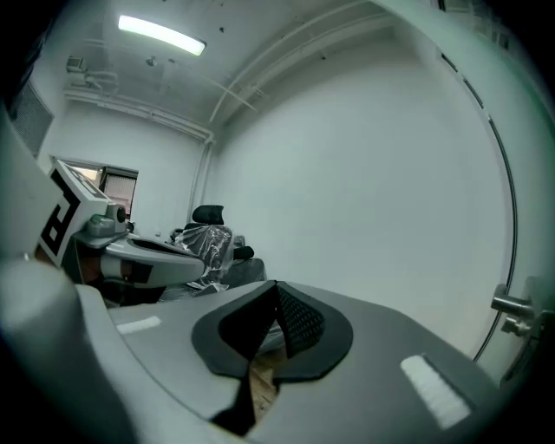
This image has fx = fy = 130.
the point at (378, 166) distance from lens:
28.7 inches
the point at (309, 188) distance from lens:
41.5 inches
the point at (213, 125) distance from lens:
84.2 inches
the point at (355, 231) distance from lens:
31.5 inches
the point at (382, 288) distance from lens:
25.2 inches
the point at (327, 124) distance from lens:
39.0 inches
